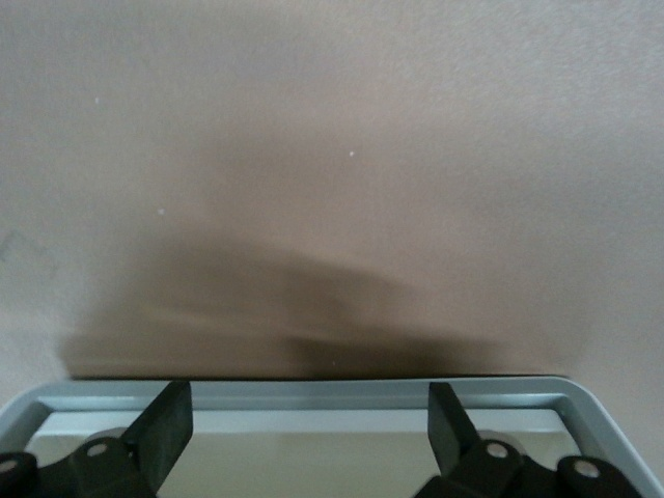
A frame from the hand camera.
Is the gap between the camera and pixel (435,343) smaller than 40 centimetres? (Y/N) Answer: Y
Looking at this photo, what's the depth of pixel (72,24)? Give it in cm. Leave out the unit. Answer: 13.2
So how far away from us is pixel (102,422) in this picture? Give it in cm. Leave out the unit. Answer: 19.3
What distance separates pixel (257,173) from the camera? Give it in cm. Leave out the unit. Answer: 15.5
